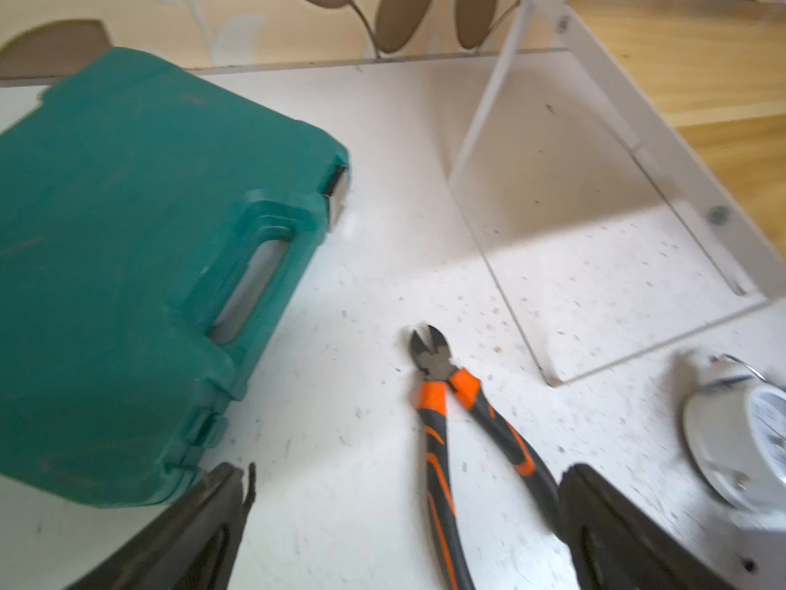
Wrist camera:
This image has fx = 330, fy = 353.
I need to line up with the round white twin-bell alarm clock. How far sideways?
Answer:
right 24.8 cm
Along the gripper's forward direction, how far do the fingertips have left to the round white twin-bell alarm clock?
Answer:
9.1 cm
